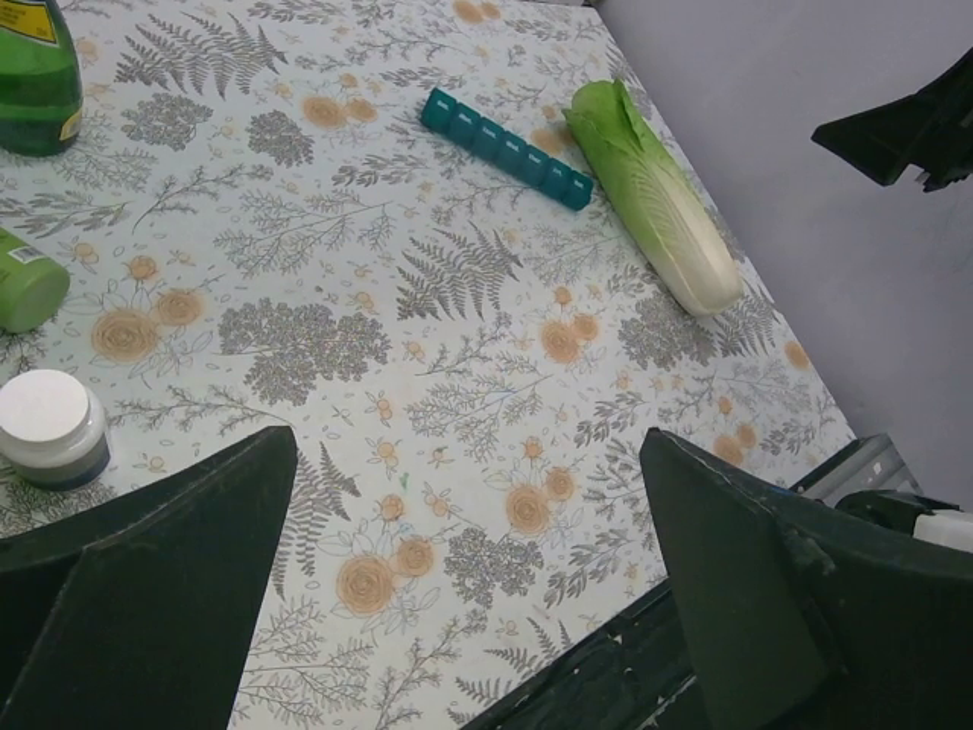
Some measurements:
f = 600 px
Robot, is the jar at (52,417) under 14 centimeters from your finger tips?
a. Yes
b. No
b
